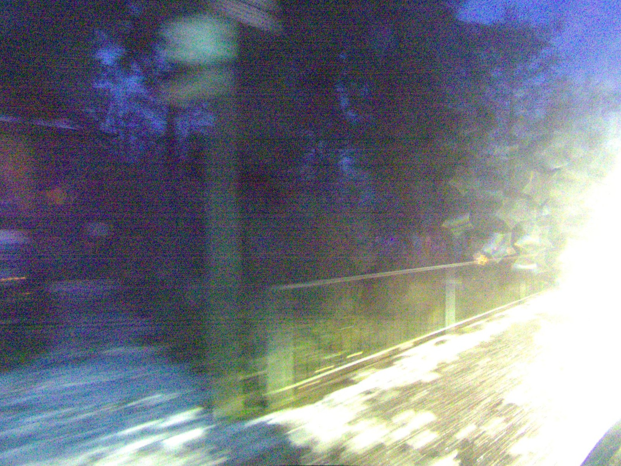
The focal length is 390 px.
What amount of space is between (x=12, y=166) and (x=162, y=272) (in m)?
8.49

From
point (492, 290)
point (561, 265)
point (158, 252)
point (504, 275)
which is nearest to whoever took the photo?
point (158, 252)

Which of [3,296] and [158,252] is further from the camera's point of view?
[158,252]

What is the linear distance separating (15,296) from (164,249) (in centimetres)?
192

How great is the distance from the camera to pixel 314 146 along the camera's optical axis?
28.9ft

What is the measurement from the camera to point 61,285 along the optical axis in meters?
7.72

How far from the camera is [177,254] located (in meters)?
4.76

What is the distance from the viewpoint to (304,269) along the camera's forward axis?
14.4 feet

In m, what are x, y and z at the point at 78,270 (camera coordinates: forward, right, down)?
(8.42, -5.01, 0.78)

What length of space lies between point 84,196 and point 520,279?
10.8 metres

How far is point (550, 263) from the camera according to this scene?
864cm

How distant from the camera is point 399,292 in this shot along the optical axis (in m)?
8.58

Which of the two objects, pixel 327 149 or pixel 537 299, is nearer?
pixel 537 299

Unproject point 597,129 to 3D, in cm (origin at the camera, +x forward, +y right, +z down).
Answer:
(4730, 3583, -1238)

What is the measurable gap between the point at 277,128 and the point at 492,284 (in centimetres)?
453

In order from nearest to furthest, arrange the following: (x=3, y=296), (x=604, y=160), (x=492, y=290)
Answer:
(x=3, y=296), (x=492, y=290), (x=604, y=160)

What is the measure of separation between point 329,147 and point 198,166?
359 cm

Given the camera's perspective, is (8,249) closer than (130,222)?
Yes

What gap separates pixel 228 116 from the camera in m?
2.88

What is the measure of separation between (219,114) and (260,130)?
36.3 inches

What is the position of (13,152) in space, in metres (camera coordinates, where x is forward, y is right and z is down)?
(9.92, -7.55, -1.98)

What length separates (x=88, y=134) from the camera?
10488 mm

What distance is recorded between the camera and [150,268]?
177 inches
